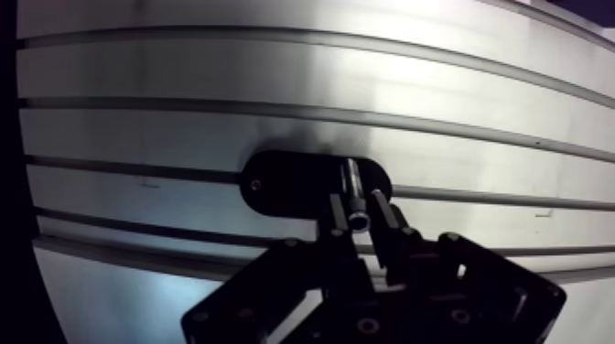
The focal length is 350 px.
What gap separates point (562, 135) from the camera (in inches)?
8.91

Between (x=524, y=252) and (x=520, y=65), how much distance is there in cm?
16.6

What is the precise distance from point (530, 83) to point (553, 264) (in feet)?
0.610

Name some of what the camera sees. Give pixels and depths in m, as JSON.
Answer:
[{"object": "black oval fixture", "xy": [284, 183], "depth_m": 0.233}, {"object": "slotted table", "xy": [275, 82], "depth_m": 0.222}]

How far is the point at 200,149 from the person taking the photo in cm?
23.8

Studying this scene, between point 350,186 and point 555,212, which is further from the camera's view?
point 555,212

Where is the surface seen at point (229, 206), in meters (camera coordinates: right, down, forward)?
(-0.047, 0.022, 0.252)

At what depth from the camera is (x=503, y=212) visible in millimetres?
251

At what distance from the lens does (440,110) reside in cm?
22.5

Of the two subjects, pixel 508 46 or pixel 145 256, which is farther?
pixel 145 256

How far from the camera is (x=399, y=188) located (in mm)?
251

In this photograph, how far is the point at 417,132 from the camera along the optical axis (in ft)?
0.758

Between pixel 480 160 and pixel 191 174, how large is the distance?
0.214m

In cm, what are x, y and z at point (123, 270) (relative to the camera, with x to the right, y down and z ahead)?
(-14.2, 7.9, 26.0)

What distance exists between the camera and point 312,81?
0.221 meters

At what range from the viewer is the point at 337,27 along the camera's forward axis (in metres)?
0.208

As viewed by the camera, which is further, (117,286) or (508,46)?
(117,286)

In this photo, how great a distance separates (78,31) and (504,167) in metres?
0.340
